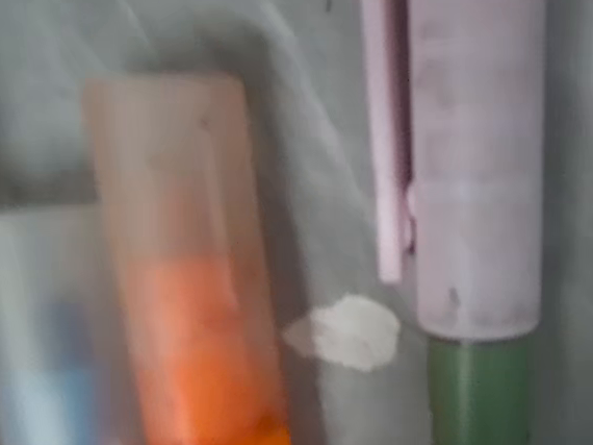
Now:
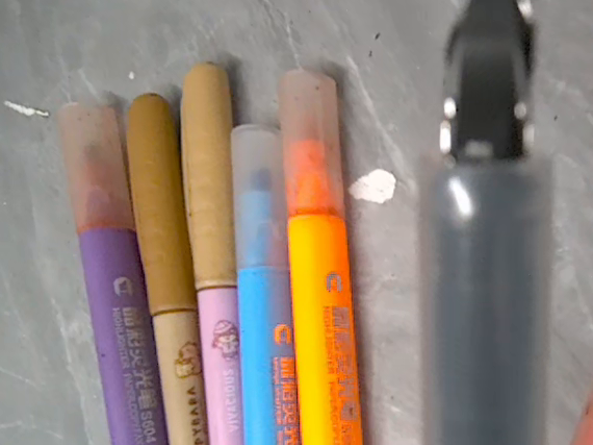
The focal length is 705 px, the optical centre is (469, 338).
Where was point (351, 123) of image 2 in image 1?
[283, 180]
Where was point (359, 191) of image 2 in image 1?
[310, 340]
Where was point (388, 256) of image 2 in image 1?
out of view
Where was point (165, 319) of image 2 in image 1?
out of view
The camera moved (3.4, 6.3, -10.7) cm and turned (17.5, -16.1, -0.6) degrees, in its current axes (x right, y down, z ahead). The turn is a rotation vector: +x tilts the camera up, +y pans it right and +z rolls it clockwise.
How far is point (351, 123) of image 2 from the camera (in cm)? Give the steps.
Match in image 1: (283, 180)
Lens distortion: small, but non-square pixels can throw off triangulation
Depth by eye ≈ 19.0 cm
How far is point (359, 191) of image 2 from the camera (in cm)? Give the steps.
Match in image 1: (310, 340)
Lens distortion: small, but non-square pixels can throw off triangulation
Depth by eye ≈ 18.9 cm
